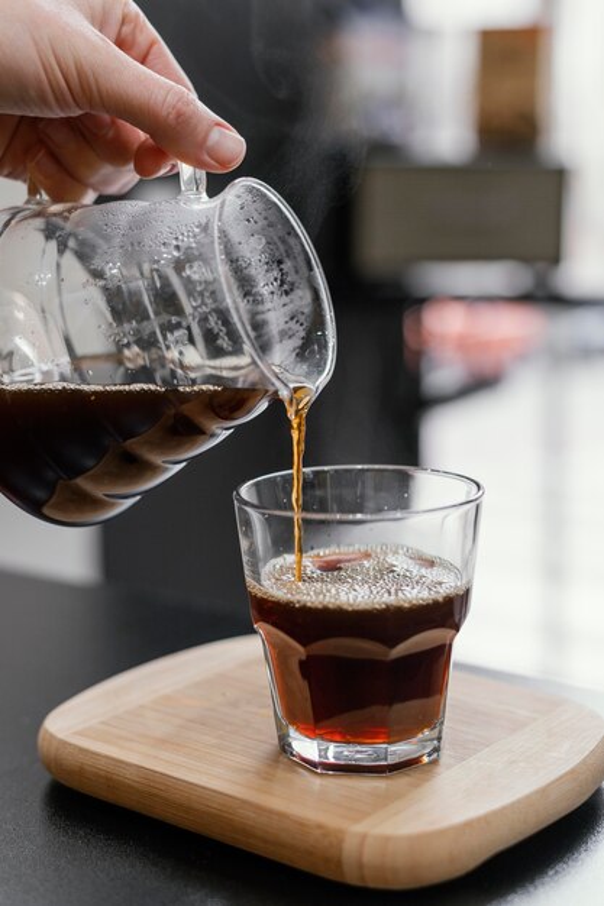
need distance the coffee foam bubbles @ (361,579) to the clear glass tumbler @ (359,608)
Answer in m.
0.017 meters.
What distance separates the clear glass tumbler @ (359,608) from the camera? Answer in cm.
60.2 centimeters.
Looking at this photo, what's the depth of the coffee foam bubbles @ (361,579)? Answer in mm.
617 millimeters.
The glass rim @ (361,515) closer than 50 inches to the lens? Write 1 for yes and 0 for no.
1
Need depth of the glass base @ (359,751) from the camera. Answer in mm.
616 millimeters.
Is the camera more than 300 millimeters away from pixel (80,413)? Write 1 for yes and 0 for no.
1
